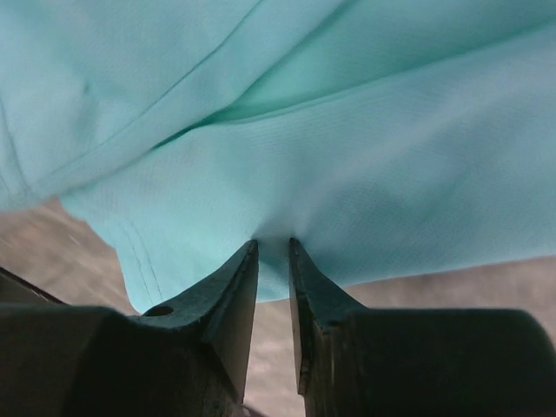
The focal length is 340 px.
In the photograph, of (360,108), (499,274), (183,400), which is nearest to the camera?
(183,400)

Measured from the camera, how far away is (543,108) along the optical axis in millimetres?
92

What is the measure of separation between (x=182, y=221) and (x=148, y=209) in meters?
0.017

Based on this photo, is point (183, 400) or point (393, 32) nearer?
point (183, 400)

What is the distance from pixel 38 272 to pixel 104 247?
77 millimetres

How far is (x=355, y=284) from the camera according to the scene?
14.8 cm

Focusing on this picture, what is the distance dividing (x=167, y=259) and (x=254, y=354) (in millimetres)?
92

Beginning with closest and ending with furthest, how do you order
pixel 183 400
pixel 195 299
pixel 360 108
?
pixel 183 400 < pixel 195 299 < pixel 360 108

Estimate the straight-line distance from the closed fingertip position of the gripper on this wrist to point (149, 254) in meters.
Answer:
0.067

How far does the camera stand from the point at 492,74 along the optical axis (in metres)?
0.091

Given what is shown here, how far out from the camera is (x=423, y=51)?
0.094 m

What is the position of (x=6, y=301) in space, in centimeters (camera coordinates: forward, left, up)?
(25.9, 21.3, -7.3)

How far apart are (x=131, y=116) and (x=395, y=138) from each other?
0.314ft

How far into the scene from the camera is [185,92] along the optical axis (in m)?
0.117

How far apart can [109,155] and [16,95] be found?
1.80 inches

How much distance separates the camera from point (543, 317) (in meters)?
0.138

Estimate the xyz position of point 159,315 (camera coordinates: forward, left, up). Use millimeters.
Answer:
(72, 27, -23)

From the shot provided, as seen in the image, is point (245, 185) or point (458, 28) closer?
point (458, 28)

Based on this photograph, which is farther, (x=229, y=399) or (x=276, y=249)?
(x=276, y=249)

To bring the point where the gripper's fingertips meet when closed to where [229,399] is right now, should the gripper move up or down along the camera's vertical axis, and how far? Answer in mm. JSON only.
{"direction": "down", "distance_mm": 31}

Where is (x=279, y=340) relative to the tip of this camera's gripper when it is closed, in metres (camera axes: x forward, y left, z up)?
(0.051, -0.002, -0.060)

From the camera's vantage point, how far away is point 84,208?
6.51 inches

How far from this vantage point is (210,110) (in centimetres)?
12.0

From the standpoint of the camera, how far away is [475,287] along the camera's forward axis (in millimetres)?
138

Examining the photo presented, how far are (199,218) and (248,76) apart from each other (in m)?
0.067

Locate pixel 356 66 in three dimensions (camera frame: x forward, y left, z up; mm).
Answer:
(101, -21, 42)

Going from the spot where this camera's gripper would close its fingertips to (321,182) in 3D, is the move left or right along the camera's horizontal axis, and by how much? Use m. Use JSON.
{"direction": "right", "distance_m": 0.019}
